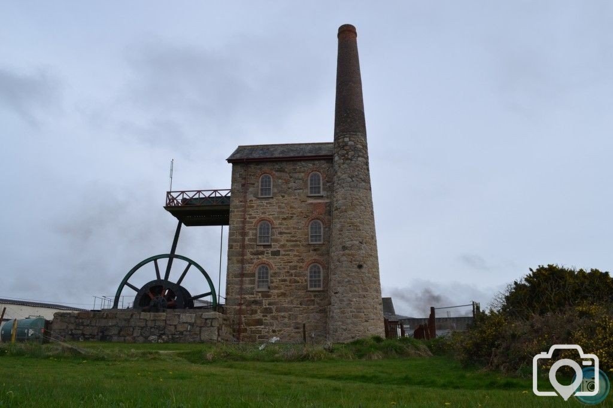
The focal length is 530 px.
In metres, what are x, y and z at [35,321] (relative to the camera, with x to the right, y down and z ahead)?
(-10.52, 4.57, 20.77)

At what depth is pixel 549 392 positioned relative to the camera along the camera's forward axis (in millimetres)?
7836

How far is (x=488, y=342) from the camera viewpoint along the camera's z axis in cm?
1228

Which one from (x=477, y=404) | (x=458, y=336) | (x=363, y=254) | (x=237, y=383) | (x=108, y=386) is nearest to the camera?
(x=477, y=404)

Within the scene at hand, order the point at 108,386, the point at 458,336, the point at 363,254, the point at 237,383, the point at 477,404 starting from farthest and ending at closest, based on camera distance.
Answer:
the point at 363,254 > the point at 458,336 > the point at 237,383 > the point at 108,386 > the point at 477,404

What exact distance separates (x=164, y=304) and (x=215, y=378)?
58.0 feet

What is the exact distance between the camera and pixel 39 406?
515cm

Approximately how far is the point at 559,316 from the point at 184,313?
16.4m

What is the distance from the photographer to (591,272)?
13.7 meters

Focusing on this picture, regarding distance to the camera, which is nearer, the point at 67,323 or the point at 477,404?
the point at 477,404

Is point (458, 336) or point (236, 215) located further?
point (236, 215)

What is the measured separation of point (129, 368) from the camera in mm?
11633

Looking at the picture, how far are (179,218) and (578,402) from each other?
80.2 ft

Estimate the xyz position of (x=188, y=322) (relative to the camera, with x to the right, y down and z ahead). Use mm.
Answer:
(-4859, 4884, 22094)

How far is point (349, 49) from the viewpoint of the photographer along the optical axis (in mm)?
25531

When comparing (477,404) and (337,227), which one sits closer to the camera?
(477,404)

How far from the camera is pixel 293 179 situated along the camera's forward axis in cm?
2586

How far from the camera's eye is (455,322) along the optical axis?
2678cm

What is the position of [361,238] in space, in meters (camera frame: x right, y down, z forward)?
(2.30, 1.43, 22.17)

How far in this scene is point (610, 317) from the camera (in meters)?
10.5

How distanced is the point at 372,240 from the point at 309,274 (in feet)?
12.1

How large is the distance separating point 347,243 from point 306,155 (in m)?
5.67

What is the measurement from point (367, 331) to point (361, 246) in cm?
342
